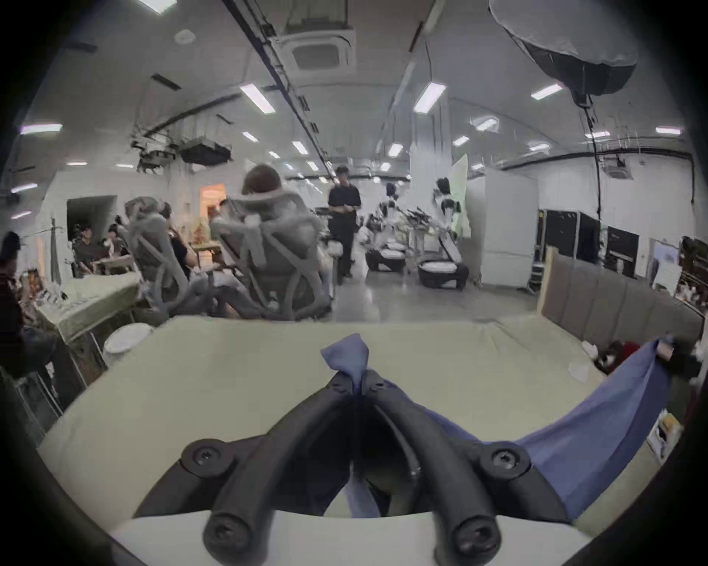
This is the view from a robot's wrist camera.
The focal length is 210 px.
### the spot at [236, 321] or the spot at [226, 125] nearer to camera
Of the spot at [236, 321] and the spot at [226, 125], the lower depth value goes to the spot at [236, 321].

### the spot at [381, 139] or the spot at [486, 238] nearer to camera
Of the spot at [381, 139] and the spot at [486, 238], the lower depth value goes to the spot at [486, 238].

### the spot at [298, 138] or the spot at [287, 199] nearer to camera
Of the spot at [298, 138] and the spot at [287, 199], the lower depth value goes to the spot at [287, 199].

### Estimate the camera's range to the spot at [184, 188].
Looking through the camera, the spot at [184, 188] is about 4.75 metres away.

### How far apart are the spot at [298, 138] and the spot at [287, 199] in real space, point to point?
From the spot at [298, 138] to the spot at [287, 199] it is 6.70 metres.

### how far between the spot at [486, 238] and the spot at [381, 139]
The estimated distance from the spot at [381, 139] to the spot at [486, 238] is 5.36 metres.

### What's the 3D distance the spot at [184, 188] to the spot at [236, 321]?
The distance of the spot at [184, 188] from the spot at [236, 321] is about 7.00 metres.

